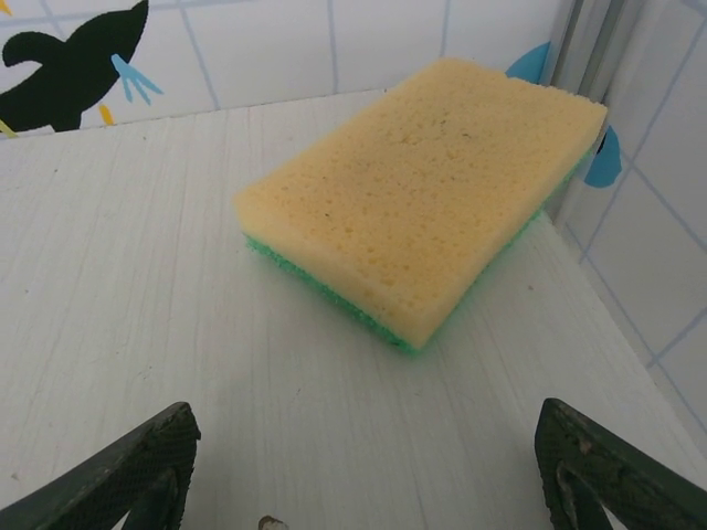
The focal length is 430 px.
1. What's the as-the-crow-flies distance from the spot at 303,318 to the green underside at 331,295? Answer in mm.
11
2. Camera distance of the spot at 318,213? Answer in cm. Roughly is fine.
12
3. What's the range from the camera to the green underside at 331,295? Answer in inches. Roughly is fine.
5
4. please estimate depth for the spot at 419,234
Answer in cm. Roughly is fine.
11
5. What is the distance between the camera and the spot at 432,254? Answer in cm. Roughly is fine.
11
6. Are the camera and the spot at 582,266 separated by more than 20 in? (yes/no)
No.
